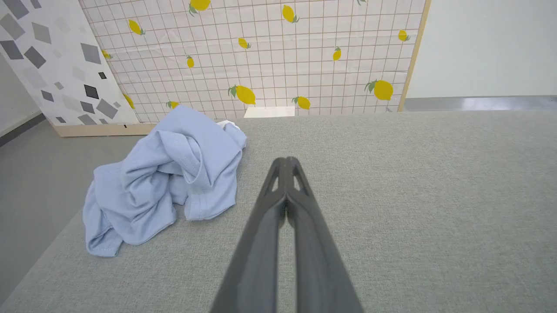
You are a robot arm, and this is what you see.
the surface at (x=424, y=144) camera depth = 32.6 cm
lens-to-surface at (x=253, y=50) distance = 82.3 cm
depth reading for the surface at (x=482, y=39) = 88.6 cm
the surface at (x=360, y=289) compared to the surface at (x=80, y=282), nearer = the surface at (x=360, y=289)
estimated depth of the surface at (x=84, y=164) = 101.6 cm
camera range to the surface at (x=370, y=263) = 19.6 cm
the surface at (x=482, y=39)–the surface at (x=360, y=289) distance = 124.3 cm
